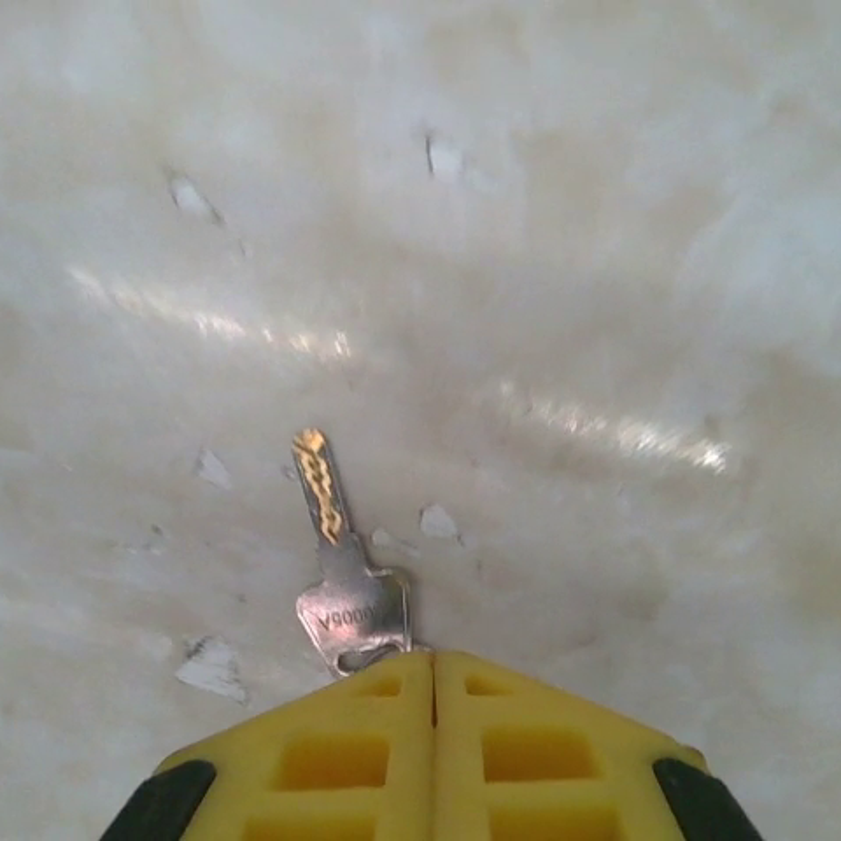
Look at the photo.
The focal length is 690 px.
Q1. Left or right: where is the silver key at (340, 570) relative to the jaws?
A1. left

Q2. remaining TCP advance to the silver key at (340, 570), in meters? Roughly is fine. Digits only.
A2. 0.05

